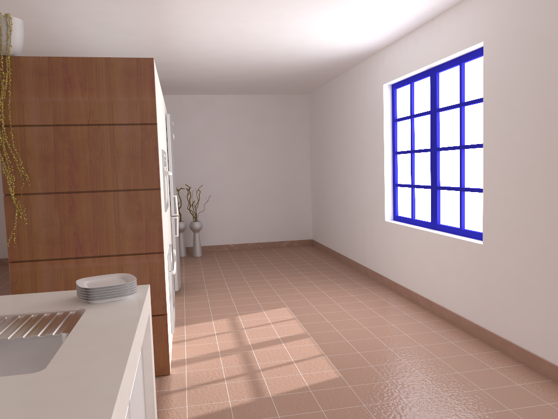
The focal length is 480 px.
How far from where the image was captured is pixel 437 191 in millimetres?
4276

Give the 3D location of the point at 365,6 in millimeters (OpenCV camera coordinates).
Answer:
(654, -1528, 3638)

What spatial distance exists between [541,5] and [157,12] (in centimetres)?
260

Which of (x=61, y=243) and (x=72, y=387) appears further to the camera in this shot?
(x=61, y=243)

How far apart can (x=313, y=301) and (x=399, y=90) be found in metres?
2.37

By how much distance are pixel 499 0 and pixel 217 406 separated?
3.10m

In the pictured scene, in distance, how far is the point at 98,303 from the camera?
1.90m

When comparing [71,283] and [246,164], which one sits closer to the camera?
[71,283]

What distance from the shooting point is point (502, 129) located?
3225mm

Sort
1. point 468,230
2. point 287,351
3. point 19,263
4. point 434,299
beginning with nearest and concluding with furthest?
point 19,263 < point 287,351 < point 468,230 < point 434,299

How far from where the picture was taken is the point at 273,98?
309 inches

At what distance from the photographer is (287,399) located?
2742 mm

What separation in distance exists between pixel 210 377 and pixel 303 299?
6.18 feet

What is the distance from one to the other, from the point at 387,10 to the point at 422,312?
254 centimetres

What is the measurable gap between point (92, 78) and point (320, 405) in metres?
2.30

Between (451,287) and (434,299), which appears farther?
(434,299)

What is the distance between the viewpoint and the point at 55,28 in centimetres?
393

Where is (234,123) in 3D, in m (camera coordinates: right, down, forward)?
(-0.71, -1.38, 7.75)

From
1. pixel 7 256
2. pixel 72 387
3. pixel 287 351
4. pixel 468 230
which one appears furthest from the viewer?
pixel 7 256

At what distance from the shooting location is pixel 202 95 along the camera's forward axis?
7.62m

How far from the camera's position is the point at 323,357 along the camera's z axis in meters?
3.32

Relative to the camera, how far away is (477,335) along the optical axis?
11.8 ft

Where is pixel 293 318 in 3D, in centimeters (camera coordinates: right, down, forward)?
(13, 95, 420)
